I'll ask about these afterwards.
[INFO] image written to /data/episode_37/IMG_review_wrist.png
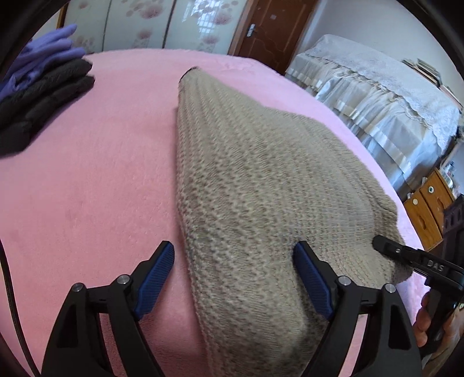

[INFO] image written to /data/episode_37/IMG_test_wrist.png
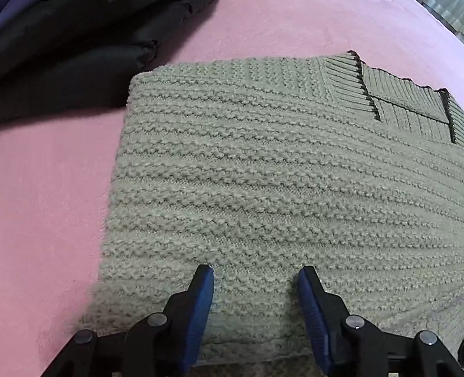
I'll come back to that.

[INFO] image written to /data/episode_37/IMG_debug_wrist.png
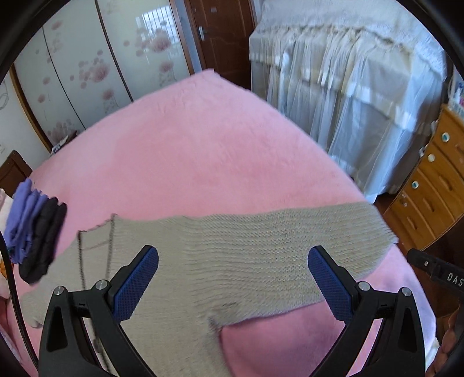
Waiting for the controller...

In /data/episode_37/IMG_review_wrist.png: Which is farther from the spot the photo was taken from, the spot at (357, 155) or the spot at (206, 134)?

Ranking the spot at (357, 155) and the spot at (206, 134) by depth, the farther comes out as the spot at (357, 155).

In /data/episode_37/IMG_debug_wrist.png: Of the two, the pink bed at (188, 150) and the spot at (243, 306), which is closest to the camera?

Out of the pink bed at (188, 150) and the spot at (243, 306), closest to the camera is the spot at (243, 306).

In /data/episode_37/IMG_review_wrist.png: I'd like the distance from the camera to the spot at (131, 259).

The spot at (131, 259) sits 10.9 centimetres from the camera.

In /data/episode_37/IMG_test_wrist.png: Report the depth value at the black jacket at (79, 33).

The range from the camera to the black jacket at (79, 33) is 13.0 centimetres.

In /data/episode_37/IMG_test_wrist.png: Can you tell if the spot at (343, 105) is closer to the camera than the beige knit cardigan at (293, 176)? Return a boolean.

False

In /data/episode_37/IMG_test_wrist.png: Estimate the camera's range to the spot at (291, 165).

By my estimate, the spot at (291, 165) is 13.2 centimetres from the camera.

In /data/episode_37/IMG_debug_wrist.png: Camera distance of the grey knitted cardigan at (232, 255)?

The range from the camera to the grey knitted cardigan at (232, 255) is 26.0 centimetres.

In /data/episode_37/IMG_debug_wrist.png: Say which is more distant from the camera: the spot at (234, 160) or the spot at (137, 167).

Between the spot at (234, 160) and the spot at (137, 167), the one lying at greater depth is the spot at (137, 167).

